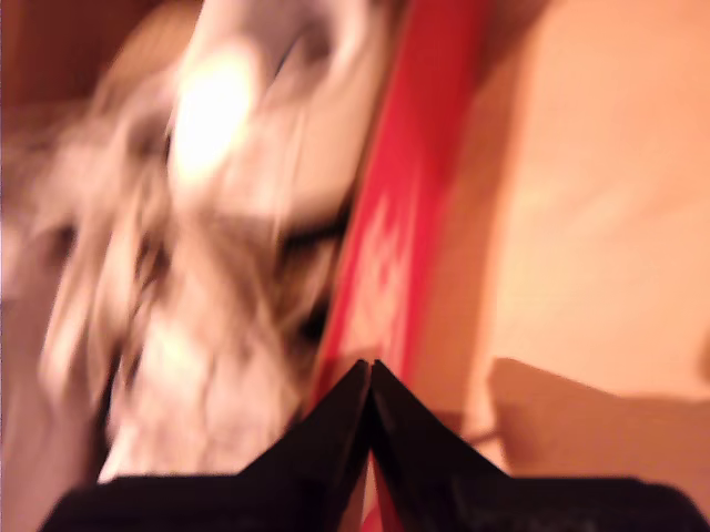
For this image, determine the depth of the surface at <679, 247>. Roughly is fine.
19 cm.
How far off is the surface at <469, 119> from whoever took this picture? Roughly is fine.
25 cm.
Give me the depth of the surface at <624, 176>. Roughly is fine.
21 cm.
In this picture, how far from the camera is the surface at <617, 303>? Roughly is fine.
19 cm.
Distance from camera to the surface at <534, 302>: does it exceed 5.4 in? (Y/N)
Y.
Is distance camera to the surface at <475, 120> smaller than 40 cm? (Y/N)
Y.
